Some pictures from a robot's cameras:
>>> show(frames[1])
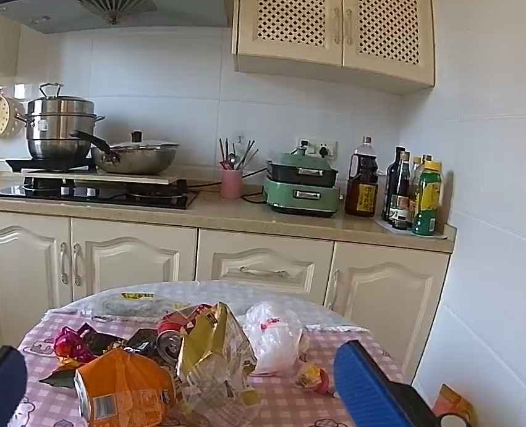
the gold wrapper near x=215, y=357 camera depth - 1 ft.
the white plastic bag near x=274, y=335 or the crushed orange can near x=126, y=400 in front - The crushed orange can.
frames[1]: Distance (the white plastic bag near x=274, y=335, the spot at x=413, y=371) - 3 ft.
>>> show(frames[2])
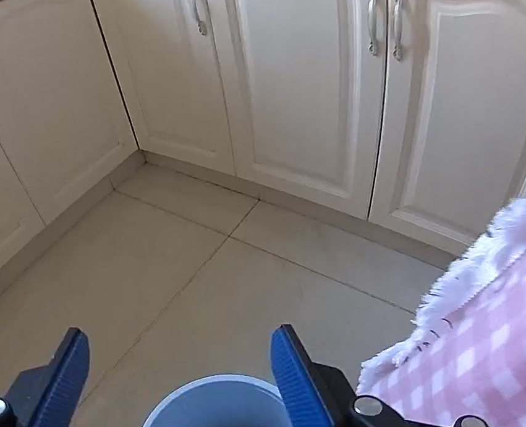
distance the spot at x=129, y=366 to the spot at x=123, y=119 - 3 ft.
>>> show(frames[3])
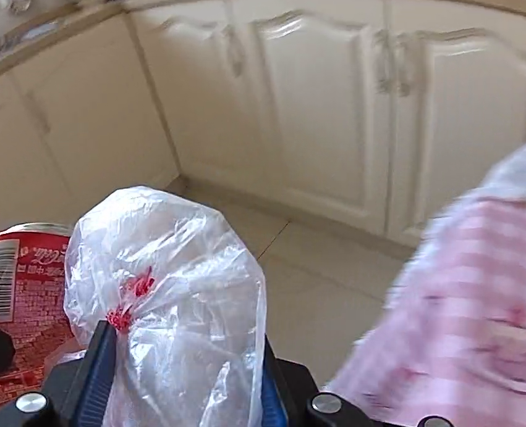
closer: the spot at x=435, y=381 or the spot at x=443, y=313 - The spot at x=435, y=381.
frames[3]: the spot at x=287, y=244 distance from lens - 4 ft.
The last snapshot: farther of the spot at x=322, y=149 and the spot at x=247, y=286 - The spot at x=322, y=149.
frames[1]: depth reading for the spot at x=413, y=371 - 4 ft.
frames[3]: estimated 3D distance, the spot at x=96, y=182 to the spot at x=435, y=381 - 4 ft.
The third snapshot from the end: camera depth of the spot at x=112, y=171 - 4 ft.
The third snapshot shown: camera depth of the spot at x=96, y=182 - 4 ft.
